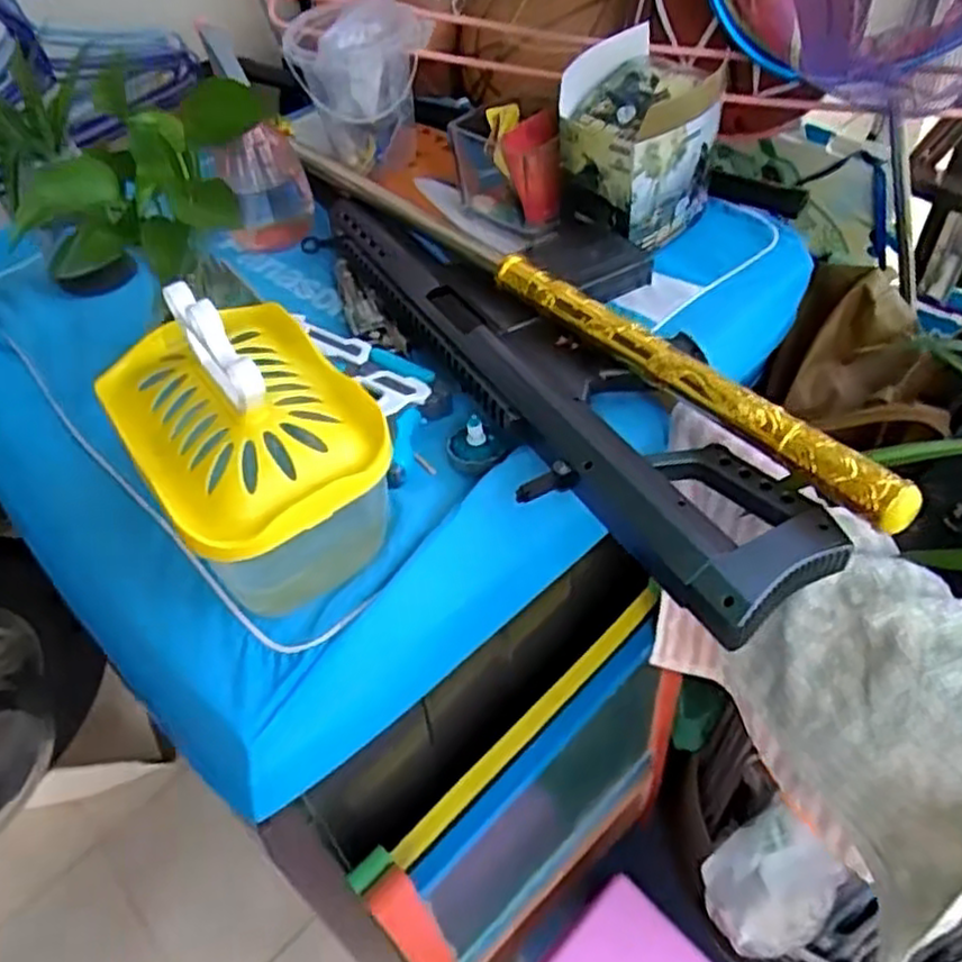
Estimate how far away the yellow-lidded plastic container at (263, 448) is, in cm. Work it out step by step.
Edge pixels: (162, 292), (382, 544)
Real size ≈ 19.5 cm
Size in the image = √((382 − 162)² + (544 − 292)²) = 335 px
Focal length ≈ 800 px
Depth = focal length × real size ÷ size in the image = 800 × 19.5 ÷ 335 = 46.6 cm
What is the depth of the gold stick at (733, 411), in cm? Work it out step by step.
Edge pixels: (500, 264), (915, 519)
Real size ≈ 30.1 cm
Size in the image = √((915 − 500)² + (519 − 264)²) = 487 px
Depth = focal length × real size ÷ size in the image = 800 × 30.1 ÷ 487 = 49.4 cm
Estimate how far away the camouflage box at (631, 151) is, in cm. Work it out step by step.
Edge pixels: (644, 23), (644, 251)
Real size ≈ 19.5 cm
Size in the image = 251 − 23 = 228 px
Depth = focal length × real size ÷ size in the image = 800 × 19.5 ÷ 228 = 68.4 cm
